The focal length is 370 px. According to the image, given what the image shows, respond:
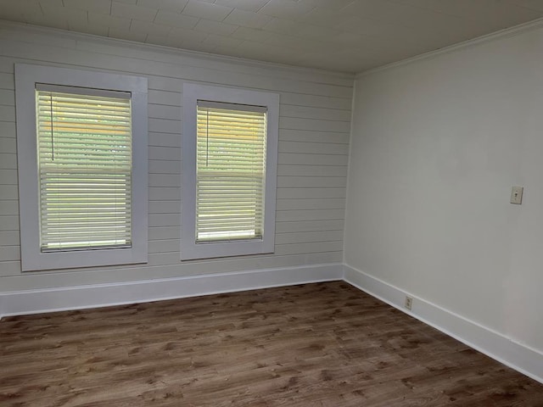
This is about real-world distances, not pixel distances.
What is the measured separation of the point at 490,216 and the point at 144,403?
2.77 metres

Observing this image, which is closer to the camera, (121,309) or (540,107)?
(540,107)

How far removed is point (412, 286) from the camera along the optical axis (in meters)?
3.64

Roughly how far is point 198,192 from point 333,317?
181 centimetres

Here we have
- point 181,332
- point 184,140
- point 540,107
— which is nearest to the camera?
point 540,107

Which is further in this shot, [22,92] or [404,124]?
[404,124]

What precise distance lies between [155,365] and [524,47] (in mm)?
3438

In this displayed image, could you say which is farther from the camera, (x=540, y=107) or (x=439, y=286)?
(x=439, y=286)

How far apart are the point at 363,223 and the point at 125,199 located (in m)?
2.61

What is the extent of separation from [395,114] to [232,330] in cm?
266

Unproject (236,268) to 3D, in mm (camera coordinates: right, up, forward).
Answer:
(-387, -714, 4102)

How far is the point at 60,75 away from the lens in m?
3.21

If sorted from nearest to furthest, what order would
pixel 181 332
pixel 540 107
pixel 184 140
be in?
pixel 540 107
pixel 181 332
pixel 184 140

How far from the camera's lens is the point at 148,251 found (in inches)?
145

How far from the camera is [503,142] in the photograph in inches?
110

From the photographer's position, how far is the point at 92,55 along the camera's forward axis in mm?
3305

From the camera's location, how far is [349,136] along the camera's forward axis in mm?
4531

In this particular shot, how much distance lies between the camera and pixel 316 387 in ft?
7.93

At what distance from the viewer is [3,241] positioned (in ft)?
10.5

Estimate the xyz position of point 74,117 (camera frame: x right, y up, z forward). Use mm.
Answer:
(-1752, 765, 3311)

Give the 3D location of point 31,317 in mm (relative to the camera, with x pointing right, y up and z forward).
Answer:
(-2084, -992, 3240)

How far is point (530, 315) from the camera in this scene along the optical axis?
8.63ft

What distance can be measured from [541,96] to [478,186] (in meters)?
0.76
